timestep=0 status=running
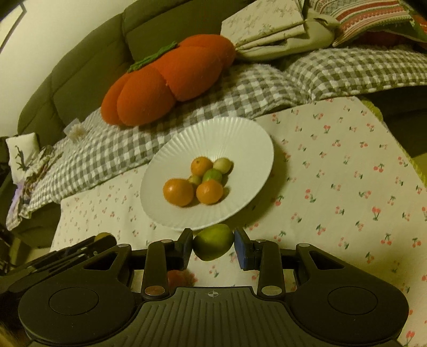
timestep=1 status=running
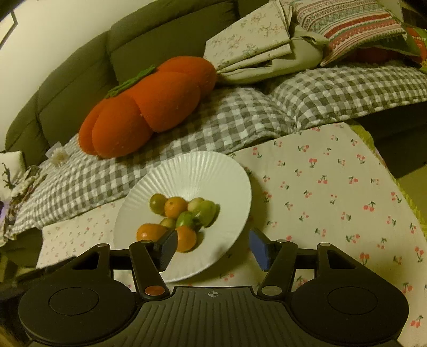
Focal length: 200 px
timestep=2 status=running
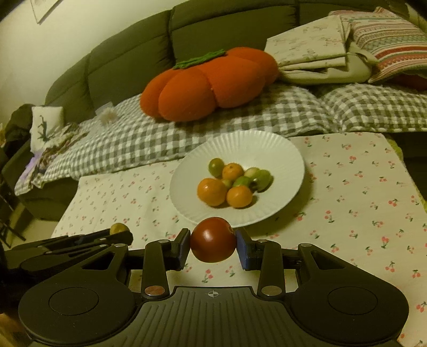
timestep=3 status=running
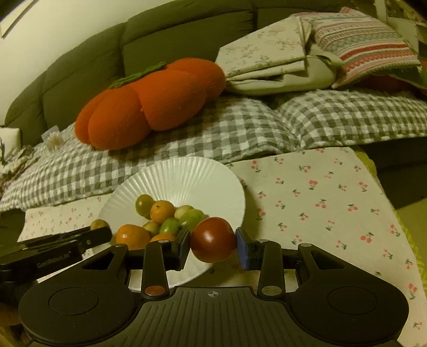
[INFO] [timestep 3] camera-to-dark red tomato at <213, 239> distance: 13 cm.
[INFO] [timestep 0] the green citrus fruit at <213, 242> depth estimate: 13 cm.
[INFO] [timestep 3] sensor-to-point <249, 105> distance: 41 cm.
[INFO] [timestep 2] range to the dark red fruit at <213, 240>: 13 cm.
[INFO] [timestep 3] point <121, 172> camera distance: 35 cm.
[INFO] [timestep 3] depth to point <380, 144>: 30 cm.
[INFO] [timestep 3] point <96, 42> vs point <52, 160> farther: Point <96, 42>.
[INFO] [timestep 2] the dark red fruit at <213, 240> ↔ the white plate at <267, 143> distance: 25 cm.
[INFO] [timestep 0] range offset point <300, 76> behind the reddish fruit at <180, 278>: 16 cm.
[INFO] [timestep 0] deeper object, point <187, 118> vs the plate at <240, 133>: Point <187, 118>.
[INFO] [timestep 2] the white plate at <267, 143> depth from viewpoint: 34 cm.
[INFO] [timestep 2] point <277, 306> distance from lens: 5 cm.
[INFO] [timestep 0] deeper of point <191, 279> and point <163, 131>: Point <163, 131>.
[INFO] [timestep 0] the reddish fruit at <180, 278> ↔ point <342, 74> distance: 45 cm.
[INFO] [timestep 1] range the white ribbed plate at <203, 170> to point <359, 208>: 23 cm.
